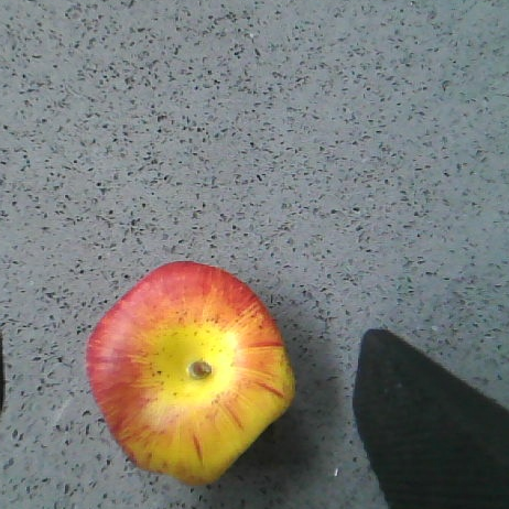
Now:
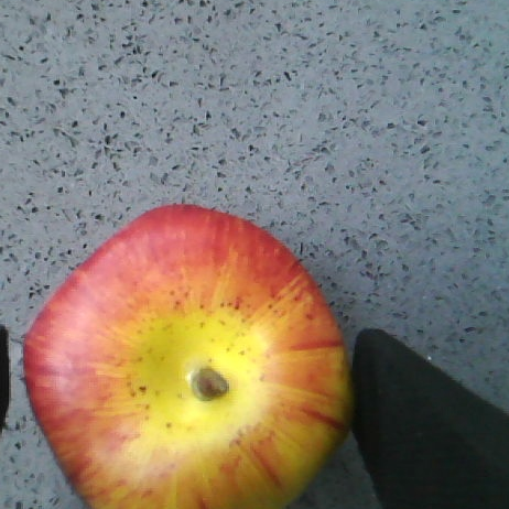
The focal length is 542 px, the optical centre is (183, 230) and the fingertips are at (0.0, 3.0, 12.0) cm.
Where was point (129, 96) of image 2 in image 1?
[148, 192]
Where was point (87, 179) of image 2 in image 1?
[119, 249]
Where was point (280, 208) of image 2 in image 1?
[255, 270]
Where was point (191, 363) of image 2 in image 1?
[189, 358]
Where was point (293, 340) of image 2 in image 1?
[250, 341]
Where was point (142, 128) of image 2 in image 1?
[157, 214]
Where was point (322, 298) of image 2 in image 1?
[271, 318]
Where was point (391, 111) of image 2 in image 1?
[334, 201]
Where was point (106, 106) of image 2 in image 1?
[132, 199]
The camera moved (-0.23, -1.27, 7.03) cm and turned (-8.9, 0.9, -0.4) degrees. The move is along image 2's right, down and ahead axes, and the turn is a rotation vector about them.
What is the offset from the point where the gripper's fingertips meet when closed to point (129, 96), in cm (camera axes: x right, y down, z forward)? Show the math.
In image 1: (148, 192)
Lens distortion: small, but the point shifts too little to triangulate reliably
Depth ≈ 16.8 cm
Right of the camera = (x - centre x) · depth / focal length = (129 - 183) · 16.8 / 542 = -1.7 cm
Down from the camera = (y - centre y) · depth / focal length = (96 - 230) · 16.8 / 542 = -4.2 cm
Offset = (right, down, depth) - fingertips = (-1.7, -4.2, 16.8) - (0.0, 3.0, 12.0) = (-1.7, -7.2, 4.8) cm
If I closed now, would that point be between the fingertips? no
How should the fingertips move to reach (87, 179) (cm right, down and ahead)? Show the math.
In image 1: (119, 249)
Lens distortion: small
Without the rotation = (119, 249) rotated by (8.9, -0.9, 0.4) degrees = (110, 164)
Parallax in x = 110 - 87 = 23 px
Pixels from centre = 110 - 183 = -73 px
Depth = (focal length · move right - pixels from centre · move ahead) / parallax = (542 · (-0.23) - (-73) · 7.03) / 23 = (-124.66 - (-513.19)) / 23 = 388.53 / 23 = 16.9 cm
Right of the camera = (x - centre x) · depth / focal length = (87 - 183) · 16.9 / 542 = -3.0 cm
Down from the camera = (y - centre y) · depth / focal length = (179 - 230) · 16.9 / 542 = -1.6 cm
Offset = (right, down, depth) - fingertips = (-3.0, -1.6, 16.9) - (0.0, 3.0, 12.0) = (-3.0, -4.6, 4.9) cm
If I closed now, would that point be between the fingertips? no
